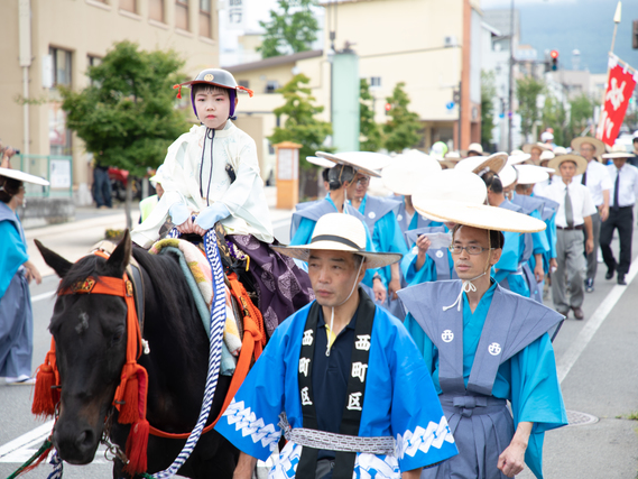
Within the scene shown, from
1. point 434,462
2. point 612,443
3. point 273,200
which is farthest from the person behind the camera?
point 273,200

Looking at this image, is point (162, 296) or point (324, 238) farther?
point (162, 296)

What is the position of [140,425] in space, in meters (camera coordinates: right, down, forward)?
(-0.76, 0.79, 3.15)

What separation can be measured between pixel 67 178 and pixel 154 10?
914 centimetres

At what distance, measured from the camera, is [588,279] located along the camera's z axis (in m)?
12.7

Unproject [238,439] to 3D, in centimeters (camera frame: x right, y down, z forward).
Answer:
(-32, 79, 293)

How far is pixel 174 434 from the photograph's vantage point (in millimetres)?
3665

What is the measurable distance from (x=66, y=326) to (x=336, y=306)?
104cm

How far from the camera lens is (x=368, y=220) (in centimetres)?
739

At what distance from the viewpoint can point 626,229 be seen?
525 inches

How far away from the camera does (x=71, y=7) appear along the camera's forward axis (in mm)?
22807

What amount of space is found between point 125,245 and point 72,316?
35cm

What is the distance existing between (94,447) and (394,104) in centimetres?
4017

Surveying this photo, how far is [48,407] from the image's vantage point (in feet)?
9.75

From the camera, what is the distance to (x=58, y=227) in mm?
19470

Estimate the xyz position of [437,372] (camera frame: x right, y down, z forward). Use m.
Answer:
(0.56, 0.62, 3.44)

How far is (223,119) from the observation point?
14.6ft

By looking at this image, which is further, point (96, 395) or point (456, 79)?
point (456, 79)

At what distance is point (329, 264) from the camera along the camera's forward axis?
2.90 m

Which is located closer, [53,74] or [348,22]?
[53,74]

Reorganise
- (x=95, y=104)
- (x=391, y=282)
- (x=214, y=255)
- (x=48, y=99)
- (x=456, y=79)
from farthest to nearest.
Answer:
(x=456, y=79), (x=48, y=99), (x=95, y=104), (x=391, y=282), (x=214, y=255)

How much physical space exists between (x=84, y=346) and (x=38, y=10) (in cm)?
2125

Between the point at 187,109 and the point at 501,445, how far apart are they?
1644cm
